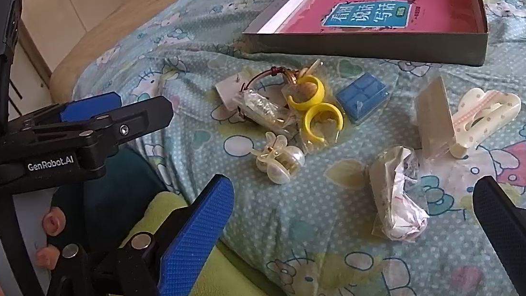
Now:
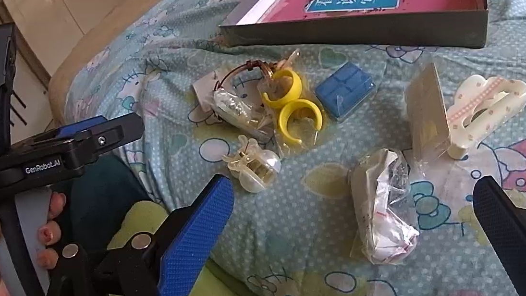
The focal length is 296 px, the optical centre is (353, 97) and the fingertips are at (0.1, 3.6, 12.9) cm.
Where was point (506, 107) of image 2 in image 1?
[501, 115]
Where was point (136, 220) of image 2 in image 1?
[158, 209]
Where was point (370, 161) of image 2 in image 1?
[387, 156]
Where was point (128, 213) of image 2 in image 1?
[152, 201]
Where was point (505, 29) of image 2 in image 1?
[501, 50]
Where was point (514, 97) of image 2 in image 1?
[507, 108]
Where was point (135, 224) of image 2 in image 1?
[155, 214]
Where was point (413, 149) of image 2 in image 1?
[422, 148]
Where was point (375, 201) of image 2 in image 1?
[393, 187]
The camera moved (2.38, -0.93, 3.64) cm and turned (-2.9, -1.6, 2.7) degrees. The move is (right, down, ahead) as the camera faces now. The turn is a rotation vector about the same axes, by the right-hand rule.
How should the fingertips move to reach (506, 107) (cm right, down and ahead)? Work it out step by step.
In image 1: (501, 115)
Lens distortion: significant, but it mostly cancels in the depth
With the camera's turn undone = (501, 115) rotated by (2.9, 1.6, -2.7) degrees = (512, 93)
Parallax in y = 93 − 107 = -14 px
Pixels from centre = 93 − 97 = -4 px
Depth = (focal length × move down − pixels from centre × move ahead) / parallax = (296 × (-0.93) − (-4) × 3.64) / (-14) = (-275.28 − (-14.56)) / (-14) = -260.72 / (-14) = 18.6 cm
Right of the camera ≈ 10.6 cm
Down from the camera ≈ 0.7 cm
From the fingertips = (right, down, depth) − fingertips = (10.6, 0.7, 18.6) − (0.1, 3.6, 12.9) = (10.5, -2.9, 5.7) cm
Between the fingers? no
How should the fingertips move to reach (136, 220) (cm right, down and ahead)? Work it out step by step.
In image 1: (158, 209)
Lens distortion: too large to triangulate
Depth by eye ≈ 18.6 cm
Right of the camera ≈ -18.7 cm
Down from the camera ≈ 10.7 cm
From the fingertips = (right, down, depth) − fingertips = (-18.7, 10.7, 18.6) − (0.1, 3.6, 12.9) = (-18.8, 7.1, 5.7) cm
Between the fingers? no
